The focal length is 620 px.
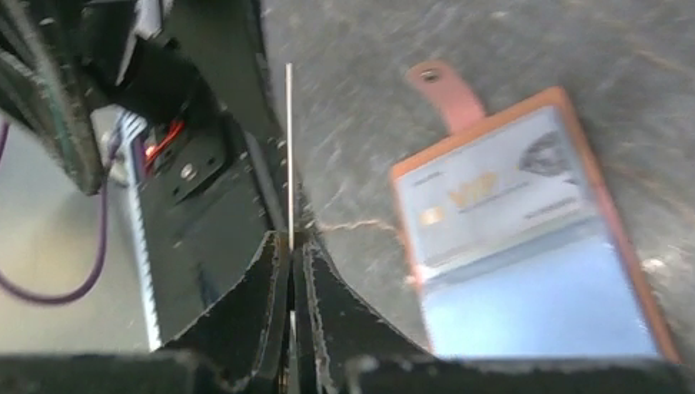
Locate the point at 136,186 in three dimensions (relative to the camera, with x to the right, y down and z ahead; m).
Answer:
(-0.181, -0.009, 0.518)

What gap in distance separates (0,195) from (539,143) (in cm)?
61.4

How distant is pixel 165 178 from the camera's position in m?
0.486

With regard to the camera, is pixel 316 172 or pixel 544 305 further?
pixel 316 172

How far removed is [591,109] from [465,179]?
0.229ft

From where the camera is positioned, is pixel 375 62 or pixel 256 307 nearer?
pixel 256 307

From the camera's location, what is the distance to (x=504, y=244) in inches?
12.18

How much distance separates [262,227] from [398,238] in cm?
10.6

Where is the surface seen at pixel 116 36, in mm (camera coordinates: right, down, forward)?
(-161, -112, 415)

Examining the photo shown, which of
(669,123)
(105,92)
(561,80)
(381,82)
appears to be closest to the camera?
(669,123)

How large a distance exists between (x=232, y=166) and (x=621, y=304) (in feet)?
0.911

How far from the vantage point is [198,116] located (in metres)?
0.485

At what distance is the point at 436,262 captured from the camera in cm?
32.7

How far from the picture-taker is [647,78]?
30.1 cm

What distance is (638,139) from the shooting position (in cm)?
29.4

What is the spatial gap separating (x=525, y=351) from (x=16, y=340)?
18.78 inches

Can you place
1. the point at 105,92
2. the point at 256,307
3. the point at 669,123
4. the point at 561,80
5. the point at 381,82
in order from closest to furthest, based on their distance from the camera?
the point at 256,307 < the point at 669,123 < the point at 561,80 < the point at 381,82 < the point at 105,92

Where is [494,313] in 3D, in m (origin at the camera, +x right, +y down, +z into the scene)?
(0.069, 0.055, 0.302)

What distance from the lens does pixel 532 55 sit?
0.340 m

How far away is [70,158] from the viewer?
0.187 metres

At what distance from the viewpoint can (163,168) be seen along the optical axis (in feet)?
1.615

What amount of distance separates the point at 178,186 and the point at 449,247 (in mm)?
240

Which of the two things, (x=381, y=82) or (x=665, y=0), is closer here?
(x=665, y=0)
